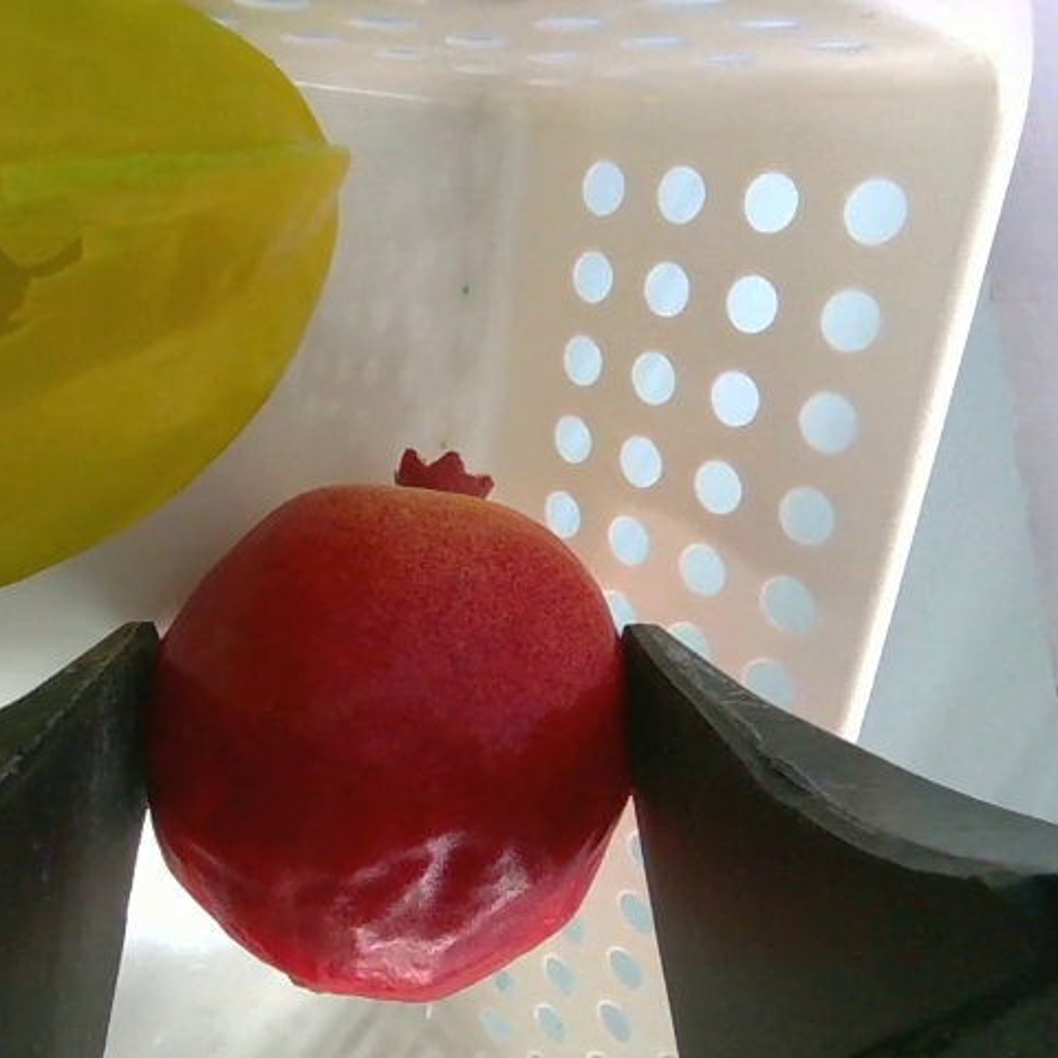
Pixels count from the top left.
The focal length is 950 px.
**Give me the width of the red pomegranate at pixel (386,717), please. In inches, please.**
Roughly 2.7 in.

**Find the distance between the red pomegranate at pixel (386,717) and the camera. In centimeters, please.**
Roughly 11.4 cm.

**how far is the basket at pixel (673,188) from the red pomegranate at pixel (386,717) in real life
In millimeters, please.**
Roughly 97 mm.

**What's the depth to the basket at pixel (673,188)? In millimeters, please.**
Roughly 151 mm.

